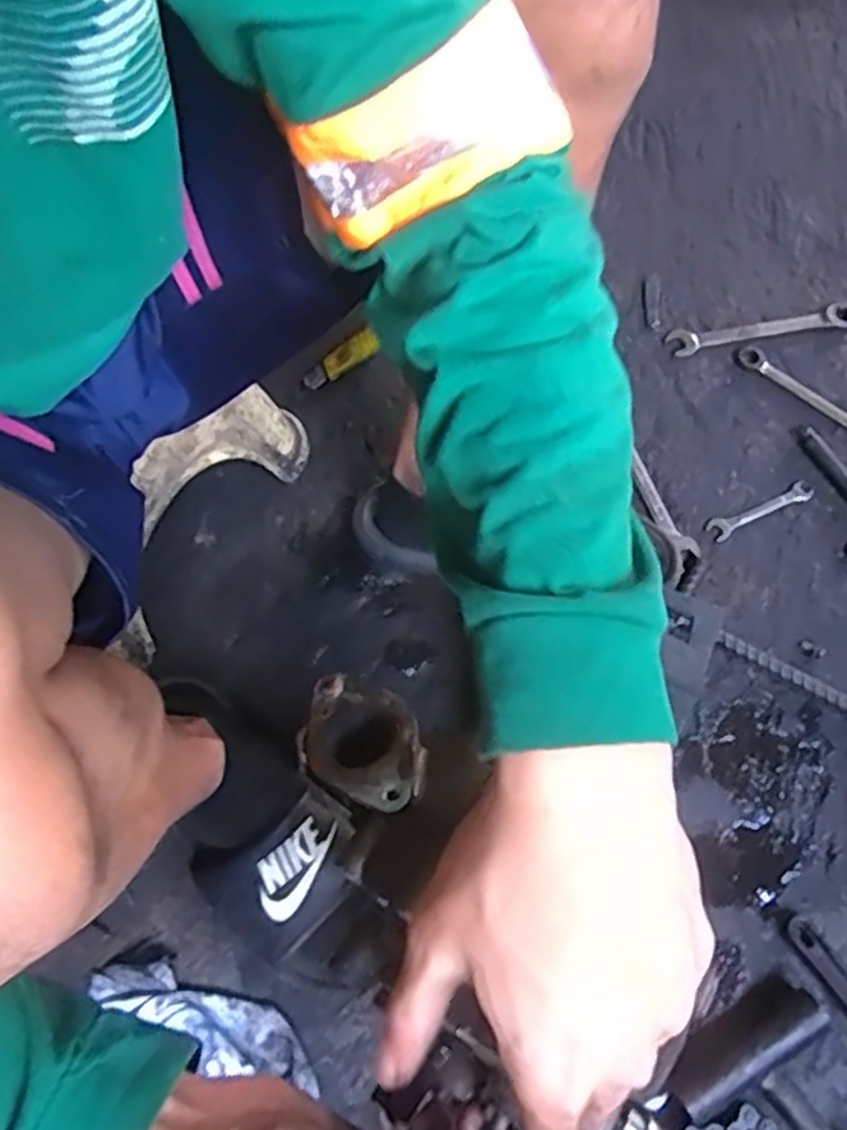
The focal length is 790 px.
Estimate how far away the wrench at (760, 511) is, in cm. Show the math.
Opposite edges: (708, 535), (809, 486)
Physical span across the view ≈ 11.1 cm
Span in the image = √((809 - 708)² + (535 - 486)²) = 112 px
Depth = focal length · physical span / span in the image = 790 · 11.1 / 112 = 78.3 cm
